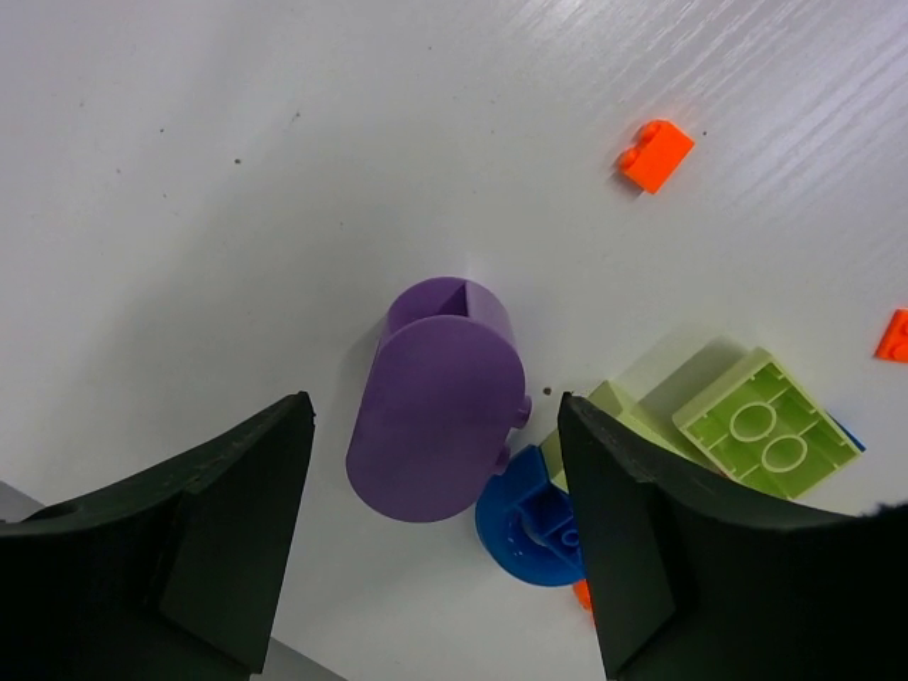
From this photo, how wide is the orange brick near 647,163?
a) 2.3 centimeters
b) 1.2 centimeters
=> b)
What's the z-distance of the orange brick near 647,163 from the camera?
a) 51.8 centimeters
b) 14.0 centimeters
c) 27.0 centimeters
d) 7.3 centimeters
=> b)
